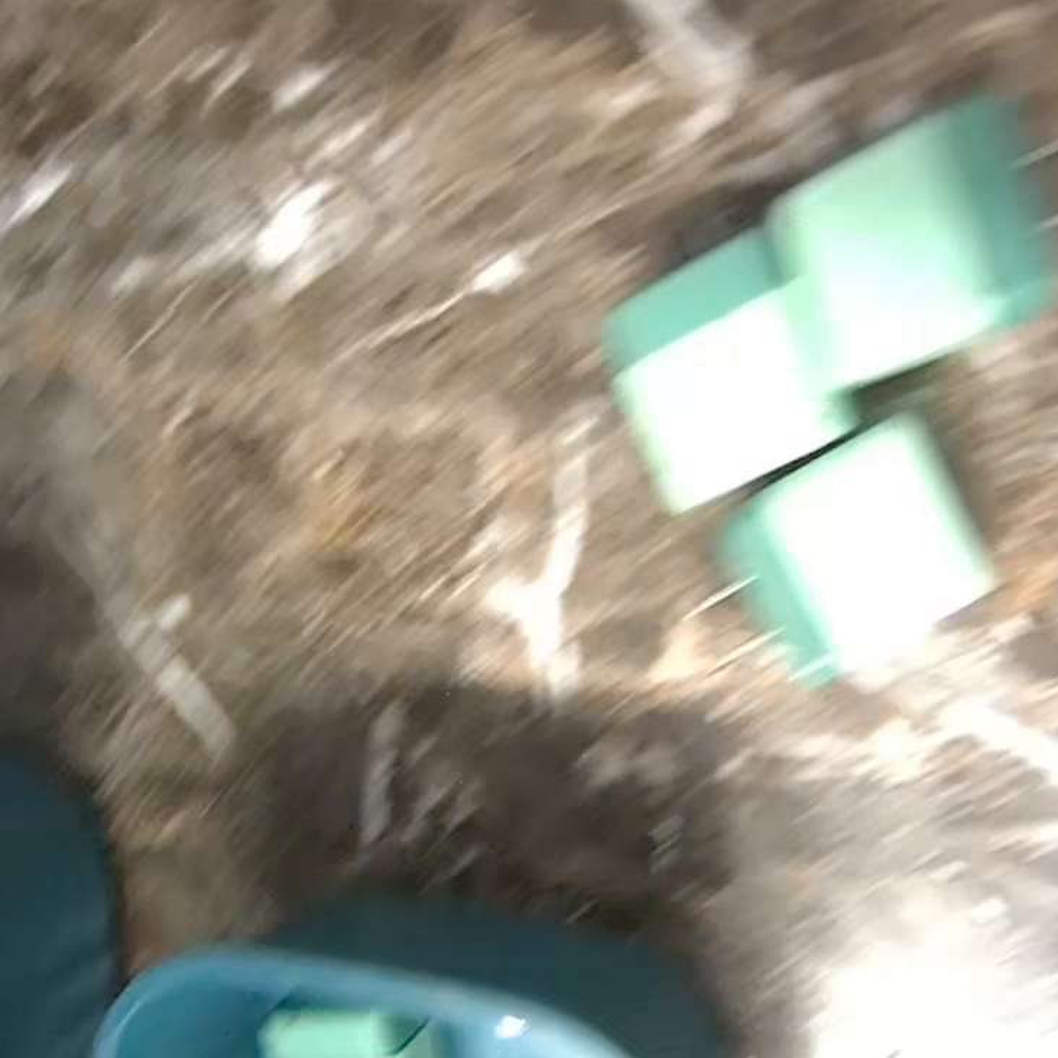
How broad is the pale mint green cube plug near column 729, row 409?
about 4.1 cm
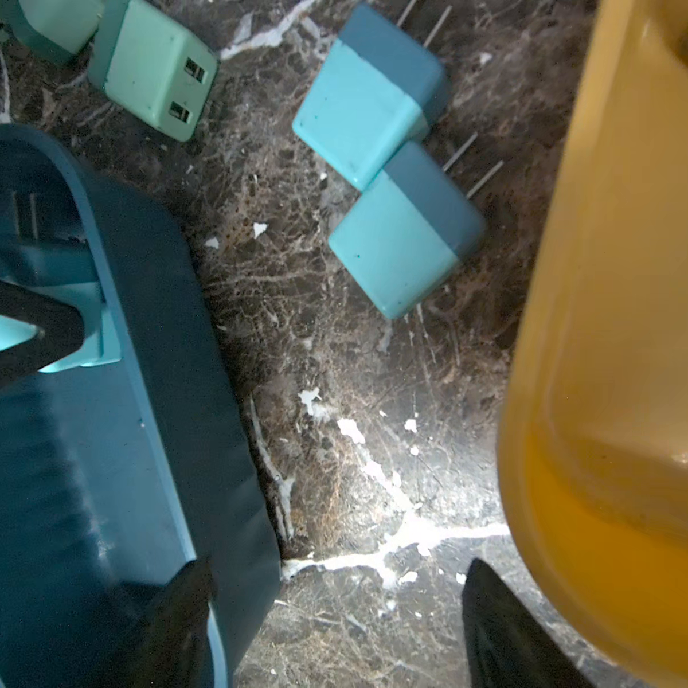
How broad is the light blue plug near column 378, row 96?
about 4.3 cm
